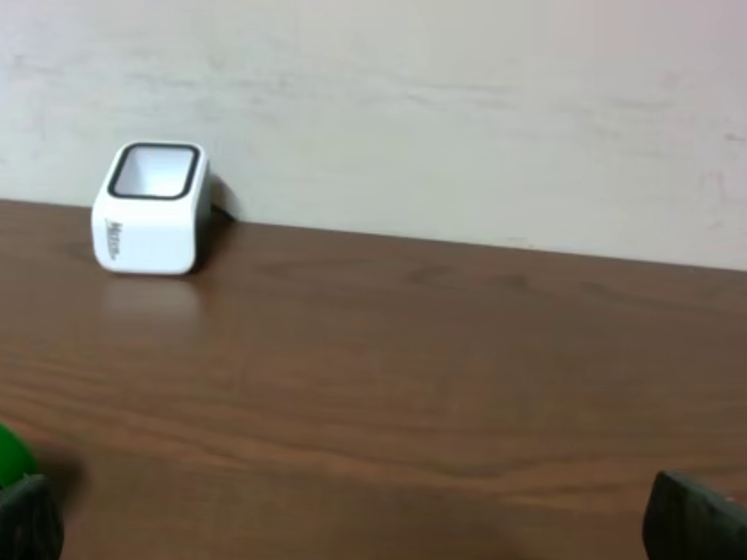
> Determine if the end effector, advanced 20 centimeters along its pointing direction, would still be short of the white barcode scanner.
Yes
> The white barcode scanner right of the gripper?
No
